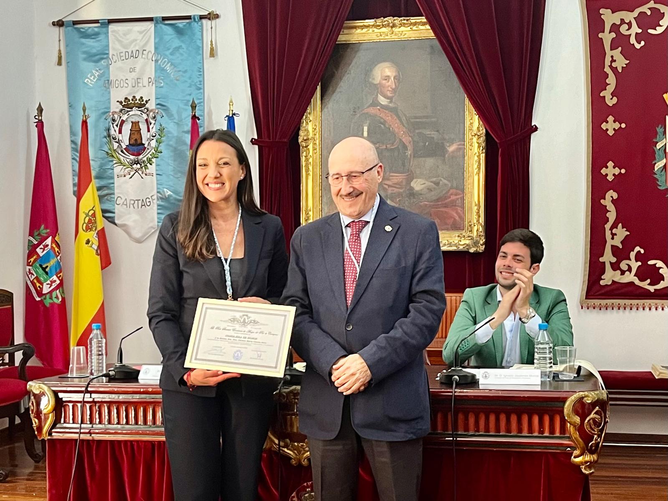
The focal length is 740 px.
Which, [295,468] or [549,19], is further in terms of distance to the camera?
[549,19]

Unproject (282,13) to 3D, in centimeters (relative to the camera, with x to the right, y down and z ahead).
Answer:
(-38, -178, 553)

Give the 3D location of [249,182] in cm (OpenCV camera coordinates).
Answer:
(-30, -24, 260)

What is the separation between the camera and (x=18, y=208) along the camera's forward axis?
571 cm

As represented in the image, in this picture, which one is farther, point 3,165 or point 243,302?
point 3,165

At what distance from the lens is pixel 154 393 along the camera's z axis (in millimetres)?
2861

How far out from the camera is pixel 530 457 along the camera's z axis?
2684mm

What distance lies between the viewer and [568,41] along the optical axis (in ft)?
17.5

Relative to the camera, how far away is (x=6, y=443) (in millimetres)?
5160

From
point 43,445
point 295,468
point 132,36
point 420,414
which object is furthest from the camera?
point 132,36

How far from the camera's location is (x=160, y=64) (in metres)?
5.75

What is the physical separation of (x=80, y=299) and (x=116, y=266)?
0.40 metres

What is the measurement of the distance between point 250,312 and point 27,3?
182 inches

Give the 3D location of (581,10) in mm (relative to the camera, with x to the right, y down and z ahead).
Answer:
(1777, -1720, 5293)

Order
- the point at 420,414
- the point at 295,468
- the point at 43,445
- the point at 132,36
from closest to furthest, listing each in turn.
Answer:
the point at 420,414 < the point at 295,468 < the point at 43,445 < the point at 132,36

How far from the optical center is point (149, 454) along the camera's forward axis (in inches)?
114

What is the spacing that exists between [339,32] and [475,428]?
360 cm

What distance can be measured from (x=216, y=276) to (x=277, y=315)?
0.26 metres

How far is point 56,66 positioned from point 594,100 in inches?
163

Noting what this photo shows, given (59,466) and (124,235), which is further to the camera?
(124,235)

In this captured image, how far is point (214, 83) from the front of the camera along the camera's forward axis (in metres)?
5.71

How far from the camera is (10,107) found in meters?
5.58

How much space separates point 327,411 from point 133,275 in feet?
12.8
